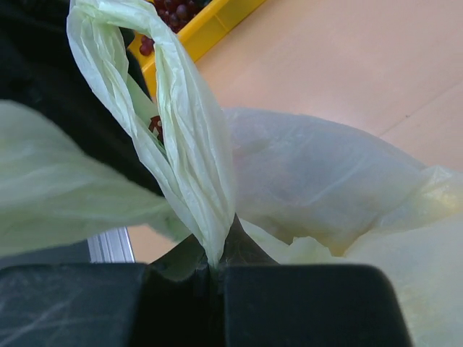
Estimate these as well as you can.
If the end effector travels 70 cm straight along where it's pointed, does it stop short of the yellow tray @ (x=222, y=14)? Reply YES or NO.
NO

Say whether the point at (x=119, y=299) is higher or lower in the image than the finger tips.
lower

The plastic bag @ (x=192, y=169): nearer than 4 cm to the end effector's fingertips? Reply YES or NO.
NO

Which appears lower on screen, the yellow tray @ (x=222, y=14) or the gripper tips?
the gripper tips

